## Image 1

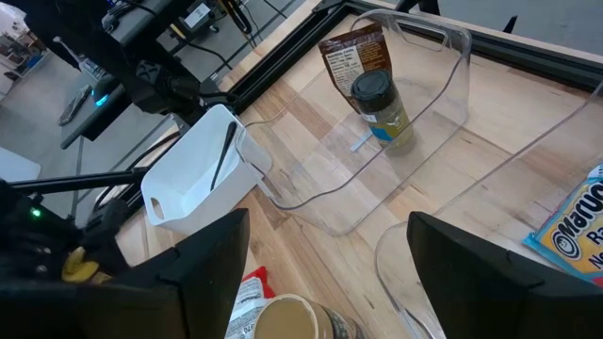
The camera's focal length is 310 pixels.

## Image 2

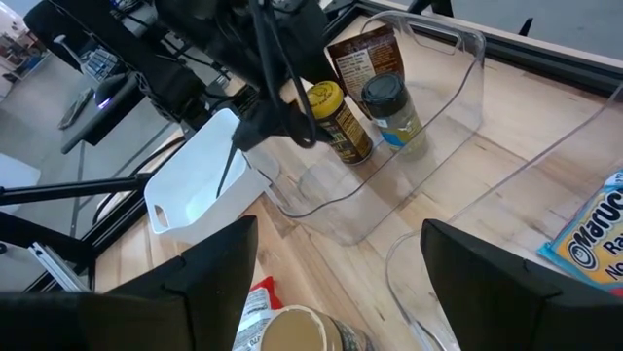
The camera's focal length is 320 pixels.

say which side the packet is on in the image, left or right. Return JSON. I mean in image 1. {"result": "right"}
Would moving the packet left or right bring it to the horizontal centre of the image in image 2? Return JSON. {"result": "left"}
